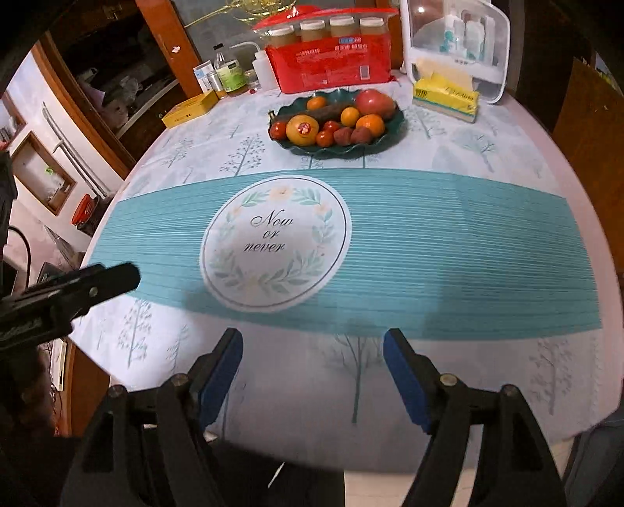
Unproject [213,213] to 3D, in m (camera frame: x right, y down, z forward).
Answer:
(-0.153, -0.084, 0.337)

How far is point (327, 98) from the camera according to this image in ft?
1.36

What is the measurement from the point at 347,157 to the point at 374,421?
344 millimetres

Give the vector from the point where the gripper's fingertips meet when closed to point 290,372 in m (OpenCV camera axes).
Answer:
(-0.023, 0.065, 0.088)

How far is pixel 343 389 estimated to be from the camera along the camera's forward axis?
0.657 feet

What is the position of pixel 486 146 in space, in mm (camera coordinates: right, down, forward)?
(309, -216, 298)

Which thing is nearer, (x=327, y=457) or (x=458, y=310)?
(x=327, y=457)

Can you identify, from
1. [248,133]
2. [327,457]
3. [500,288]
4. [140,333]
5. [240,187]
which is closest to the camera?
[327,457]

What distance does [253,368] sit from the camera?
0.739ft

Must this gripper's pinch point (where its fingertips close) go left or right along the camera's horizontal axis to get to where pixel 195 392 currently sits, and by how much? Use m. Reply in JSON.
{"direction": "left", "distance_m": 0.043}

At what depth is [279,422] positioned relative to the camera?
0.642 feet

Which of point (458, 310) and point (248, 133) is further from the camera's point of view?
point (248, 133)

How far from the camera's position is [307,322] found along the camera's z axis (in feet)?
0.78

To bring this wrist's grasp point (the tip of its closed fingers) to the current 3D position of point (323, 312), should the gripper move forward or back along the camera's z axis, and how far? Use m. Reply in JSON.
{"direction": "forward", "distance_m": 0.109}

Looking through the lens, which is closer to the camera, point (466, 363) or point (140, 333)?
point (466, 363)

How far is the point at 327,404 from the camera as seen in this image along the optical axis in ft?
0.65

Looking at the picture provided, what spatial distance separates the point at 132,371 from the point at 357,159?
460 millimetres

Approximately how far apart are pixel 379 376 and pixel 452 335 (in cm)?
8.3

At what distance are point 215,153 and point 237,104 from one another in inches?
10.21

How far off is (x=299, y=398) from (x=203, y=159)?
1.527 feet

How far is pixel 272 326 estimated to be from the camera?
0.24 metres

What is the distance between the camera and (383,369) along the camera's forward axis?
20.1cm

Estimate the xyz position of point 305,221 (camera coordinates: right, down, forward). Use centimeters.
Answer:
(-0.9, -5.8, 29.2)

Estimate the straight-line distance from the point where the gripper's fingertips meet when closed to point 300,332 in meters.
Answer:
0.11

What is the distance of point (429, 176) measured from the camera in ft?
0.94

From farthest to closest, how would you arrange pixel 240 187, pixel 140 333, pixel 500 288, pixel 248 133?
pixel 248 133 → pixel 240 187 → pixel 140 333 → pixel 500 288

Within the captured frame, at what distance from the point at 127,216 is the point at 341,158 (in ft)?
1.57
